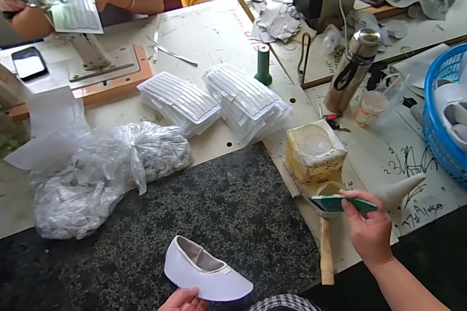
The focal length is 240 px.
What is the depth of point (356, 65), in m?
0.635
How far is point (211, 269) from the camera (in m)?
0.432
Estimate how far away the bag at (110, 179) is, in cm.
59.1
